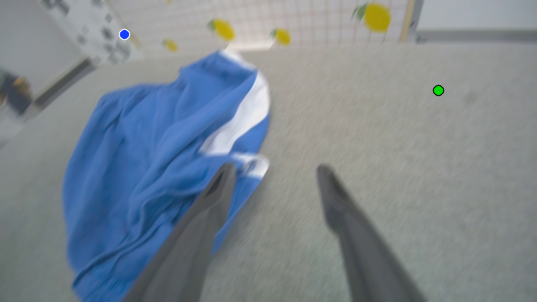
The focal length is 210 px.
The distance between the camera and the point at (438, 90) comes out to 209 millimetres.
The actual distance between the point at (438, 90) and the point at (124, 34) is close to 1379 millimetres.
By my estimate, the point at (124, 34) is 1062 millimetres from the camera.
